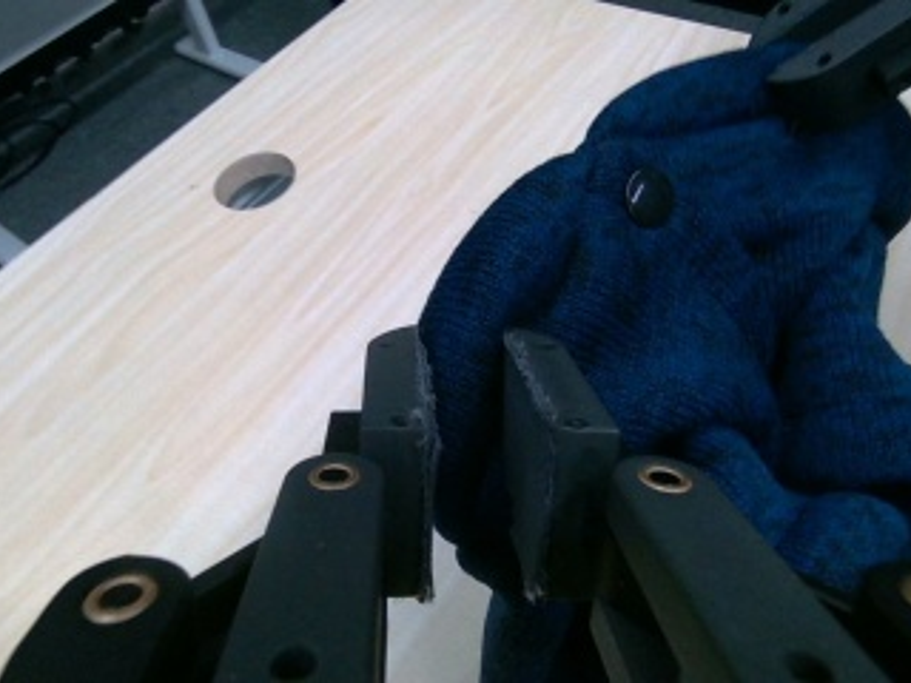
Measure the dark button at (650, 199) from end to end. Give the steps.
Real size ≈ 1.1 cm
Edges: (650, 169), (650, 226)
Size in pixels = 226 − 169 = 57 px
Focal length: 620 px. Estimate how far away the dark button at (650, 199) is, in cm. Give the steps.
Distance = focal length × real size ÷ size in pixels = 620 × 1.1 ÷ 57 = 12.0 cm
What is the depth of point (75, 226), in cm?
37.2
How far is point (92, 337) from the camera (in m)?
0.317
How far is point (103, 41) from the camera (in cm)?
206.9
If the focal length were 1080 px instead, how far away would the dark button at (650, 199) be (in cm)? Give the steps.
Distance = focal length × real size ÷ size in pixels = 1080 × 1.1 ÷ 57 = 20.8 cm
